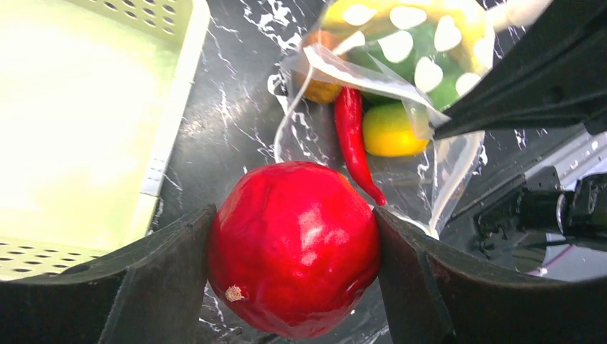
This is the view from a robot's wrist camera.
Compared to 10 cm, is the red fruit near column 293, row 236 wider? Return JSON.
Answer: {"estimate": false}
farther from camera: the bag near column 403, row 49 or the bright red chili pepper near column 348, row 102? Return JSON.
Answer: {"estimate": "bright red chili pepper"}
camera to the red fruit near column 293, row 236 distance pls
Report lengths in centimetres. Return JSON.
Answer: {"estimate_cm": 10.1}
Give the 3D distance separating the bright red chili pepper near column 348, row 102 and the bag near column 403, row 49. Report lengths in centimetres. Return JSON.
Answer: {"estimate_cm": 9.3}
